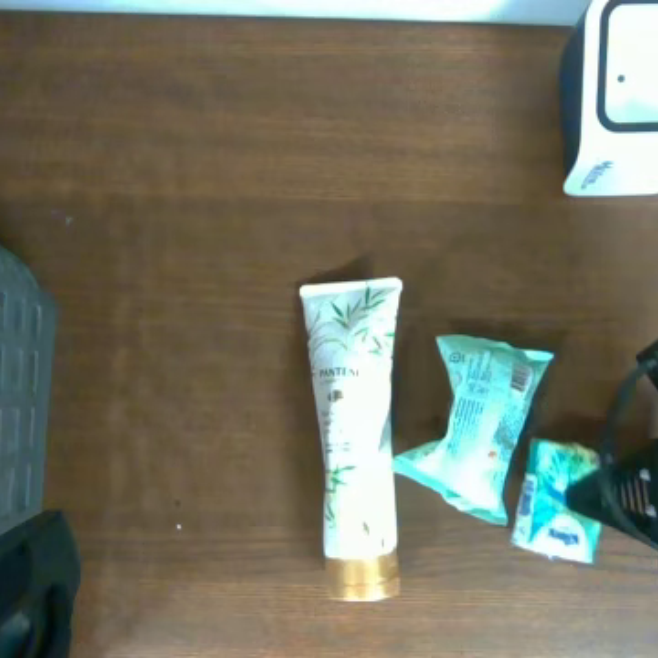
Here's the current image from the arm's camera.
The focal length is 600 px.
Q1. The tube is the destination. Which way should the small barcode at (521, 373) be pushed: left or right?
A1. left

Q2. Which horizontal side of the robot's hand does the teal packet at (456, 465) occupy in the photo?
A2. right

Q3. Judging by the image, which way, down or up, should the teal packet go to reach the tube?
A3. up

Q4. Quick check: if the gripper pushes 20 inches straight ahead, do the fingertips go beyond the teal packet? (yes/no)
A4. yes

